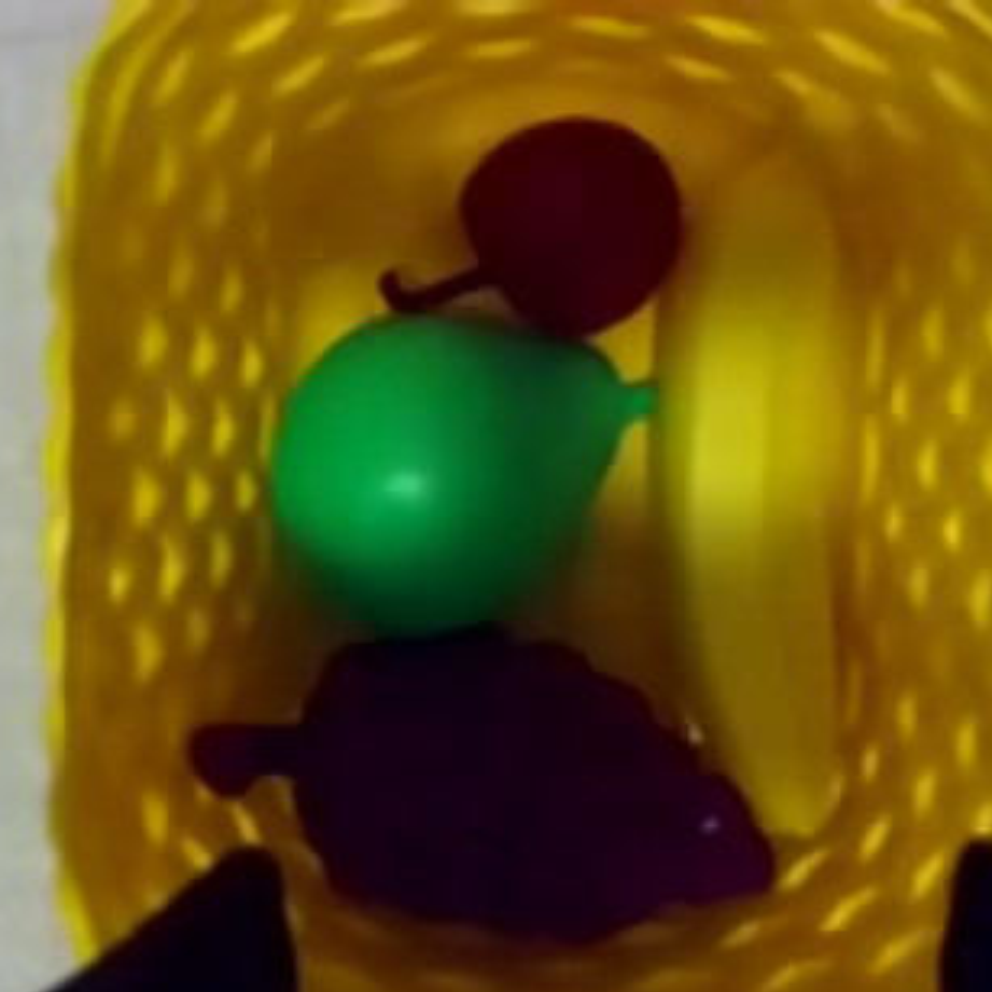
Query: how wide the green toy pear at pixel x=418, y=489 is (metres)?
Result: ~0.062 m
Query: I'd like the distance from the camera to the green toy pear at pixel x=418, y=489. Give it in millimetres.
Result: ~224 mm
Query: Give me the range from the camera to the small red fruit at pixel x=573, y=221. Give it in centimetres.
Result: ~23.7 cm
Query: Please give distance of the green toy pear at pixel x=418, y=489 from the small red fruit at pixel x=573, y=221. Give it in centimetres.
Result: ~6.2 cm
